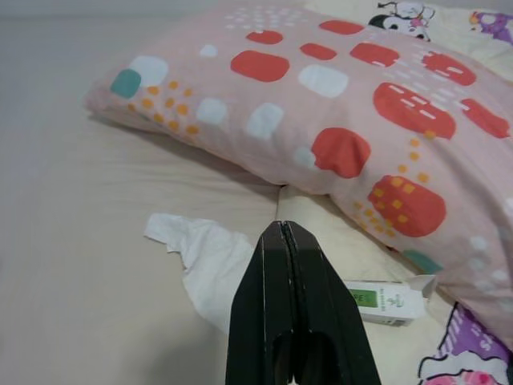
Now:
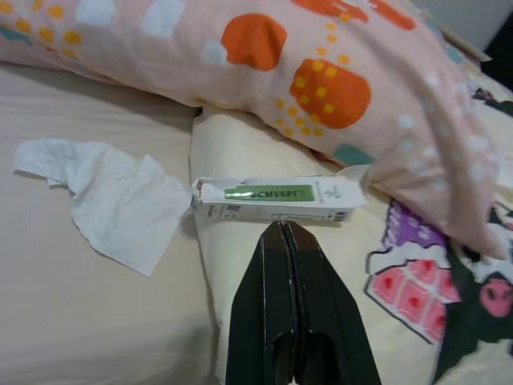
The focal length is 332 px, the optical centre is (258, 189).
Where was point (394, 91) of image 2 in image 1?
[470, 214]
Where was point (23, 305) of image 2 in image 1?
[148, 350]
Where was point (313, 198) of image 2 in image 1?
[376, 304]
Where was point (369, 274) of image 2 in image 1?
[420, 379]
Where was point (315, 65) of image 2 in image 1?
[394, 181]
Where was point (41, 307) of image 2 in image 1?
[159, 353]
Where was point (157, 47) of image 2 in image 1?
[257, 145]
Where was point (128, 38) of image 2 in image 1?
[234, 136]
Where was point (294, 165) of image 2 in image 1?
[365, 258]
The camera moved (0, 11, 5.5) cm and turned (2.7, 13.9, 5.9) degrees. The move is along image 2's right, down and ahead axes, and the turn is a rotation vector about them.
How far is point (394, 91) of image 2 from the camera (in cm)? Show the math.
In image 1: (470, 214)
Lens distortion: small
With the camera's turn undone = (470, 214) rotated by (-2.7, -13.9, -5.9) degrees = (373, 210)
Disparity in y = 210 - 91 = 119 px
Pixels from centre = 210 - 189 = 21 px
Depth = (focal length * move down - pixels from centre * move ahead) / disparity = (332 * 11 - 21 * 5.5) / 119 = (3652 - 115.5) / 119 = 3536.5 / 119 = 29.7 cm
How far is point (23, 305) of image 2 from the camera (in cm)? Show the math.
In image 1: (148, 350)
Lens distortion: small
With the camera's turn undone = (148, 350) rotated by (-2.7, -13.9, -5.9) degrees = (66, 407)
Disparity in y = 407 - 305 = 102 px
Pixels from centre = 407 - 189 = 218 px
Depth = (focal length * move down - pixels from centre * move ahead) / disparity = (332 * 11 - 218 * 5.5) / 102 = (3652 - 1199) / 102 = 2453 / 102 = 24.0 cm
